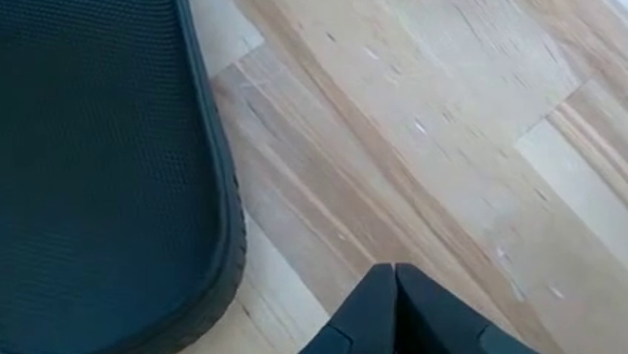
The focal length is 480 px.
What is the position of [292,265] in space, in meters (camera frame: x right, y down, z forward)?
(-0.007, 0.029, 0.159)

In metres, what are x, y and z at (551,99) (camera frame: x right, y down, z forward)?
(0.088, -0.029, 0.173)

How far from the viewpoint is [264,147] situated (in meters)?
0.17

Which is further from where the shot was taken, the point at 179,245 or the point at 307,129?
the point at 307,129

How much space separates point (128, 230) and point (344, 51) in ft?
0.33

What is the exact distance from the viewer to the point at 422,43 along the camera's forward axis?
0.18 meters

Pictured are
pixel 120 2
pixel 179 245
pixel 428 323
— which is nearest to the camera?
pixel 428 323

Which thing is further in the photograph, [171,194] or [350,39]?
[350,39]

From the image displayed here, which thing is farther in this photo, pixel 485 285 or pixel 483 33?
pixel 483 33

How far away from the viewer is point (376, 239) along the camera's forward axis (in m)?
0.16

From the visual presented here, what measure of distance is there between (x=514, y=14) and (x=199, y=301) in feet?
0.51

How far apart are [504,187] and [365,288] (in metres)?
0.10

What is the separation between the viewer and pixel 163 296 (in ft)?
0.42

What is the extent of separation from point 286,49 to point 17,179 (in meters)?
0.10

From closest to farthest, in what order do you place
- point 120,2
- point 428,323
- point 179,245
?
1. point 428,323
2. point 179,245
3. point 120,2

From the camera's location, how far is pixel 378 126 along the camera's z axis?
0.17 m

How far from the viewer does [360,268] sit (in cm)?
15.7

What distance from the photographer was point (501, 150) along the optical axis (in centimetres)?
16.8

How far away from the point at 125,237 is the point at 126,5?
7.5 cm

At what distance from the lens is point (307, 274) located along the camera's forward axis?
0.16m

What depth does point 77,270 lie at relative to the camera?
133 millimetres

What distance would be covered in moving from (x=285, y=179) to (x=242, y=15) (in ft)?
0.22

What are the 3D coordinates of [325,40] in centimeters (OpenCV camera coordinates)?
(0.5, -5.1, 18.4)
